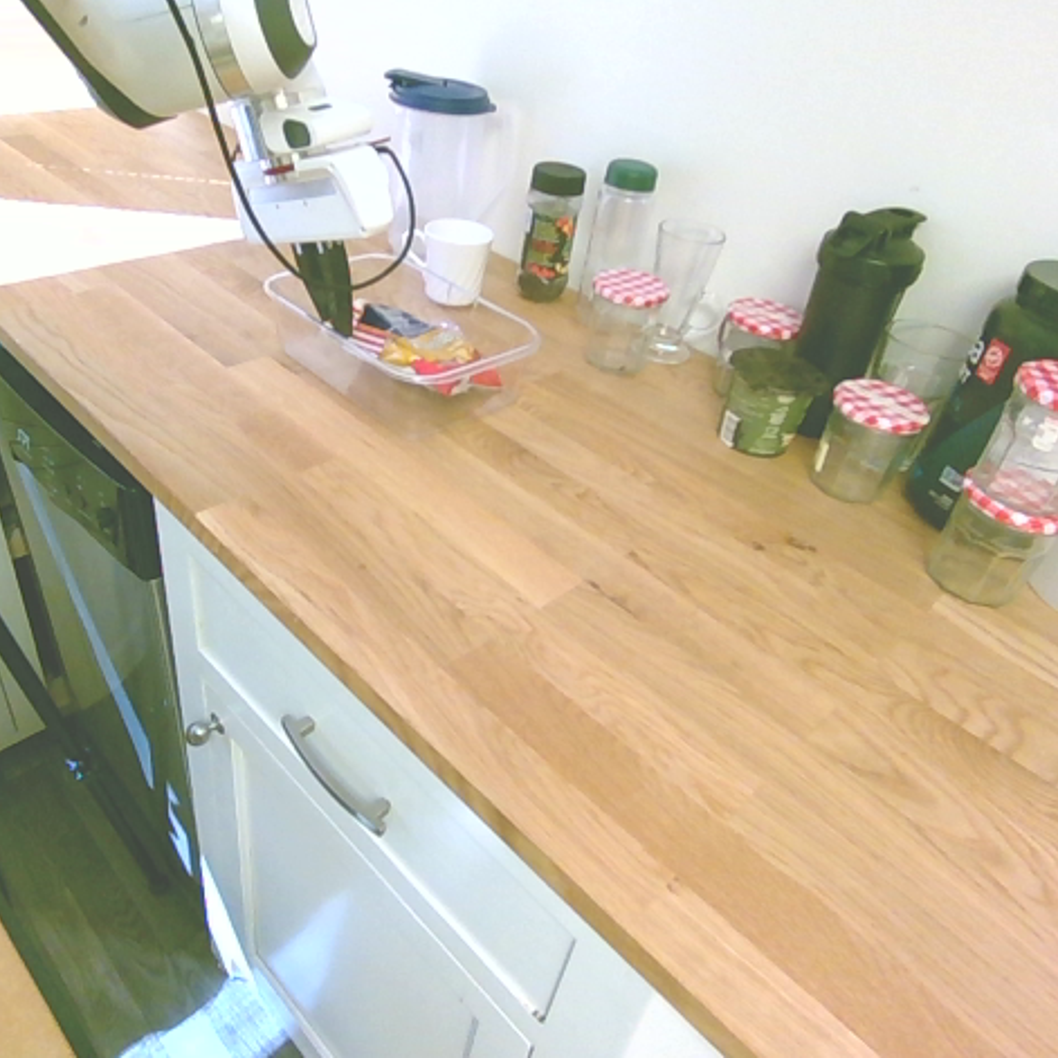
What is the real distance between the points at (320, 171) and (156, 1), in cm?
17.6
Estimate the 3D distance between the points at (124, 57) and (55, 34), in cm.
6.2
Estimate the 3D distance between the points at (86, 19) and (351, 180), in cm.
22.5
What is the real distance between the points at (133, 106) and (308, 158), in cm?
14.3
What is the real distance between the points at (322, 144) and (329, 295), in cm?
15.3
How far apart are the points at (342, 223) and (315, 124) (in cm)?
8.3
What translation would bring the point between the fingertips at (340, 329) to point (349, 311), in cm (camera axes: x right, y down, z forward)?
1.0, -1.5, -1.1
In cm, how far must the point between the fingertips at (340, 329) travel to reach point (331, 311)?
2.6
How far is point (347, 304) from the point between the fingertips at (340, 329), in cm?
2.8
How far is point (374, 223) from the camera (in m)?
0.754
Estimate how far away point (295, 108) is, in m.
0.741
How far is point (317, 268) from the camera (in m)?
0.834
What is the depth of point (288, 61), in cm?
66.3
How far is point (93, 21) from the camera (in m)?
0.593
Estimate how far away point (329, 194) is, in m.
0.761
